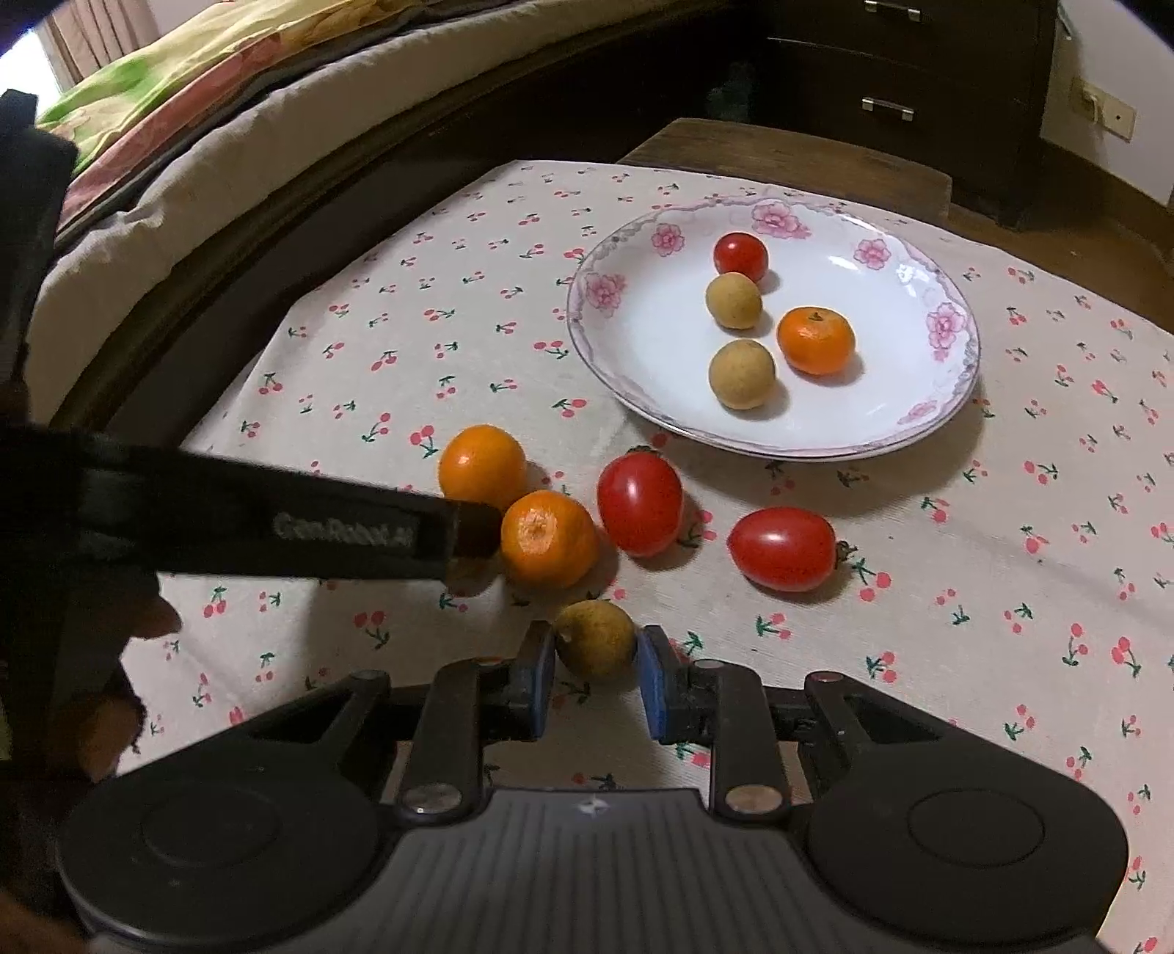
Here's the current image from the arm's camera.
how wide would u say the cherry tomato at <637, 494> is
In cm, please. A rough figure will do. 3 cm
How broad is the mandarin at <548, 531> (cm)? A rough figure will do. 3 cm
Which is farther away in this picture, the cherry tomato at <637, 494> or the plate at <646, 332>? The plate
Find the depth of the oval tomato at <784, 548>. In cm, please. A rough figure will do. 17 cm
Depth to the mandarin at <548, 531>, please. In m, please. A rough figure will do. 0.18 m
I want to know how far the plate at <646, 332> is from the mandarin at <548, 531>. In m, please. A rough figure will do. 0.12 m
